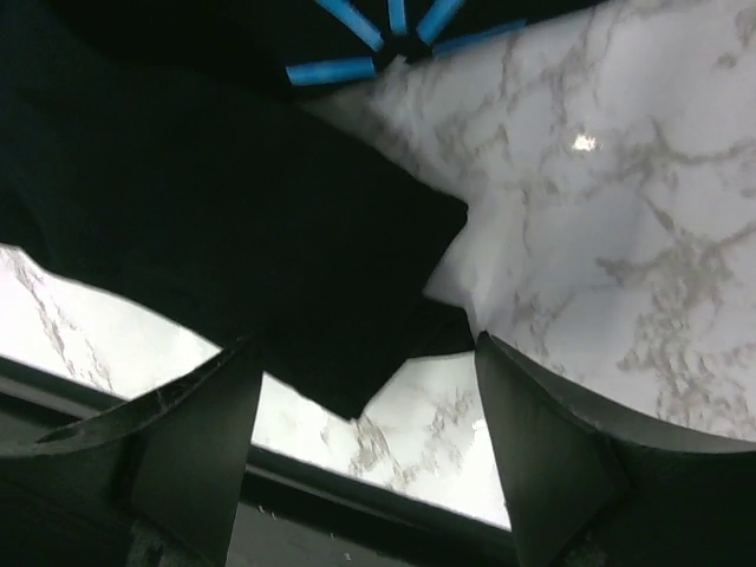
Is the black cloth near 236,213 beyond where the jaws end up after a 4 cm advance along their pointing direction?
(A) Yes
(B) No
(B)
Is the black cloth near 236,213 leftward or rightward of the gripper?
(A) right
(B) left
(B)
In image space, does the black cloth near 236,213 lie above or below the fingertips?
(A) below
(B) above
(B)
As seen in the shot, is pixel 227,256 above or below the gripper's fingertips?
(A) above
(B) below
(A)
